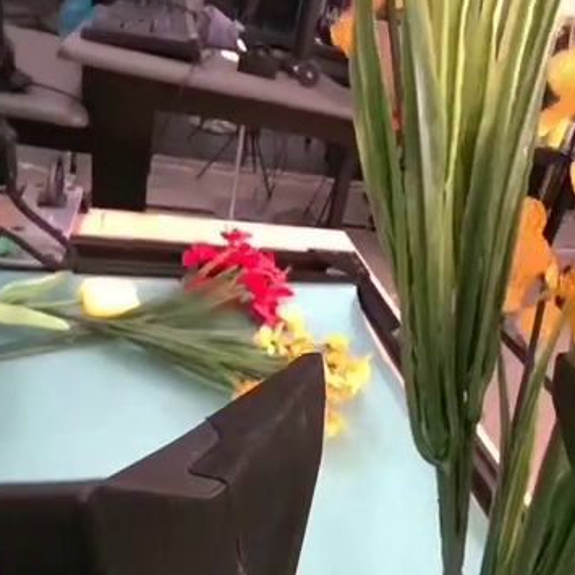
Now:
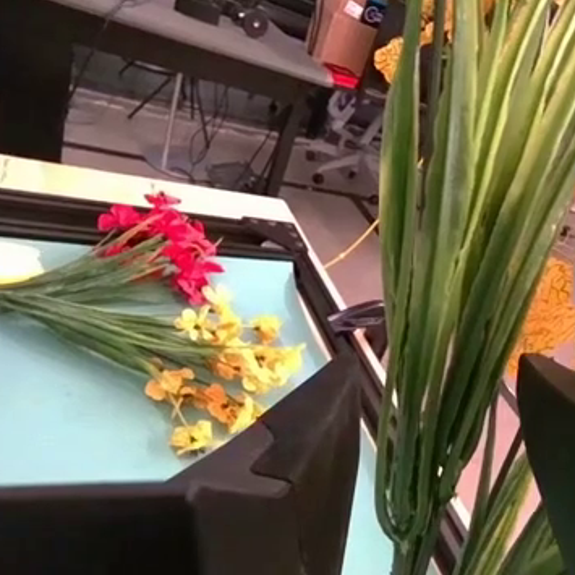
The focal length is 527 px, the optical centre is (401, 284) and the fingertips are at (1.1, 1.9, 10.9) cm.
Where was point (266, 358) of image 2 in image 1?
[338, 367]
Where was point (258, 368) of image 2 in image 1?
[330, 375]
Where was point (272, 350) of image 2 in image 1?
[343, 359]
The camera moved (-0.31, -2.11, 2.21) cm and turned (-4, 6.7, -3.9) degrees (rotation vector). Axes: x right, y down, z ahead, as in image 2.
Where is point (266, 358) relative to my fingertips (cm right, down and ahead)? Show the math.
Match in image 1: (338, 367)
Lens distortion: small
With the camera's turn undone = (338, 367) rotated by (4, -6.7, 3.9) degrees = (271, 324)
Shift in y = 324 − 358 = -34 px
Pixels from centre = 324 − 284 = 40 px
Depth = (focal length × move down − pixels from centre × move ahead) / shift = (527 × (-2.11) − 40 × 2.21) / (-34) = (-1111.97 − 88.4) / (-34) = -1200.37 / (-34) = 35.3 cm
Right of the camera = (x − centre x) × depth / focal length = (266 − 401) × 35.3 / 527 = -9.0 cm
Down from the camera = (y − centre y) × depth / focal length = (358 − 284) × 35.3 / 527 = 5.0 cm
From the fingertips = (right, down, depth) − fingertips = (-9.0, 5.0, 35.3) − (1.1, 1.9, 10.9) = (-10.1, 3.1, 24.4) cm
Between the fingers? no
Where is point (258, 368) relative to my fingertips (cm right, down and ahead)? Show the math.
Match in image 1: (330, 375)
Lens distortion: small
With the camera's turn undone = (330, 375) rotated by (4, -6.7, 3.9) degrees = (262, 332)
Shift in y = 332 − 368 = -36 px
Pixels from centre = 332 − 284 = 48 px
Depth = (focal length × move down − pixels from centre × move ahead) / shift = (527 × (-2.11) − 48 × 2.21) / (-36) = (-1111.97 − 106.08) / (-36) = -1218.05 / (-36) = 33.8 cm
Right of the camera = (x − centre x) × depth / focal length = (258 − 401) × 33.8 / 527 = -9.2 cm
Down from the camera = (y − centre y) × depth / focal length = (368 − 284) × 33.8 / 527 = 5.4 cm
From the fingertips = (right, down, depth) − fingertips = (-9.2, 5.4, 33.8) − (1.1, 1.9, 10.9) = (-10.3, 3.5, 22.9) cm
Between the fingers? no
